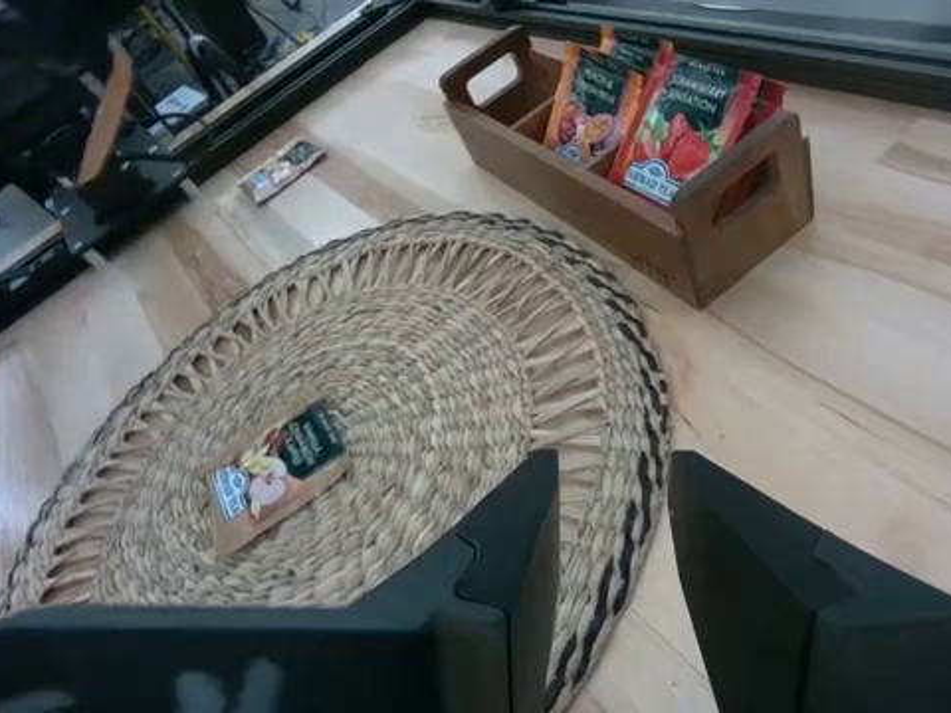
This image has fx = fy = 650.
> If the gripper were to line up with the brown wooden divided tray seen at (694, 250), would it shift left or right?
right
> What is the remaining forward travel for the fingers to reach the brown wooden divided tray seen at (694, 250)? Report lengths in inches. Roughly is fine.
7
